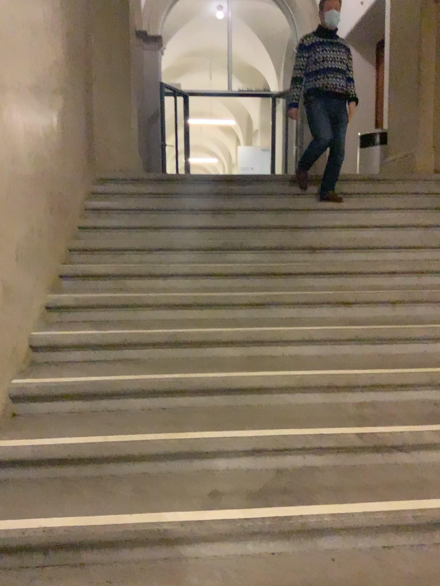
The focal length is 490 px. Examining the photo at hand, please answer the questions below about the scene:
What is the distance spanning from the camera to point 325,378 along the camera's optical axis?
240cm

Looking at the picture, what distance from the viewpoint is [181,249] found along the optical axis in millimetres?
3457

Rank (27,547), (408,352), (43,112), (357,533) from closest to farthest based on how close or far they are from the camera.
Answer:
(27,547)
(357,533)
(408,352)
(43,112)

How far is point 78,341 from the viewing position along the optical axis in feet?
8.42

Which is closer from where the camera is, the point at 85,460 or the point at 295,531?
the point at 295,531

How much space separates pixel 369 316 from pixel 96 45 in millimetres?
3380

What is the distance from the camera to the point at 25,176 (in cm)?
245

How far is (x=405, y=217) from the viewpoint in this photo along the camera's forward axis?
3.93 meters

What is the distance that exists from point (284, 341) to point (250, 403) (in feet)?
1.63

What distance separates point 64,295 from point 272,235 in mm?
1563

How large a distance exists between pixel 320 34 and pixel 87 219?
2440mm

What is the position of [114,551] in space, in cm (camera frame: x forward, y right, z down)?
(166, -36, 91)

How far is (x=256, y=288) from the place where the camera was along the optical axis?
305 centimetres

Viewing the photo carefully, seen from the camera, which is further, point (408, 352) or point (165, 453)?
point (408, 352)

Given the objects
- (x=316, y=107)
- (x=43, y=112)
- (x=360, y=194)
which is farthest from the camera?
(x=360, y=194)

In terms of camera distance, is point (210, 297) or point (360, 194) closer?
point (210, 297)

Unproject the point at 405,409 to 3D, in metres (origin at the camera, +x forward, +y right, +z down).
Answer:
(2.21, 0.85, 0.56)

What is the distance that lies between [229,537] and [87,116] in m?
3.60

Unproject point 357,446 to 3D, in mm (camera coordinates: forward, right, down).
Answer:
(2049, 583, 674)

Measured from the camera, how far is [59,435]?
6.61ft

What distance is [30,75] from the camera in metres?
2.54

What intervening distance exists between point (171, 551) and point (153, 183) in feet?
11.7

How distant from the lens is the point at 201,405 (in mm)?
2240
